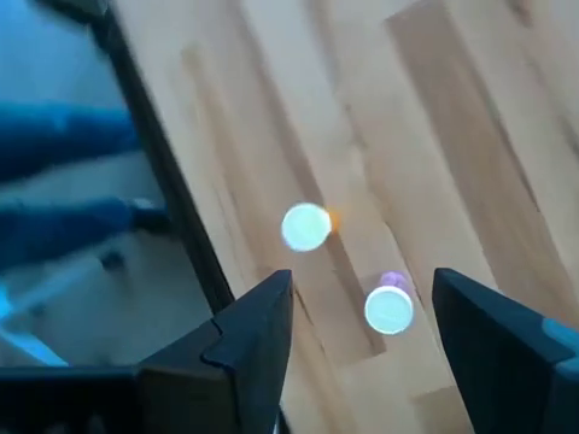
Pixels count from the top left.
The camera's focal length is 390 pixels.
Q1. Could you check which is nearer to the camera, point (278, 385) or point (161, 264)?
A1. Point (278, 385)

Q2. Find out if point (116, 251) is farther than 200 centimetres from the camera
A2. No

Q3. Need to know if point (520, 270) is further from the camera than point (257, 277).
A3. No

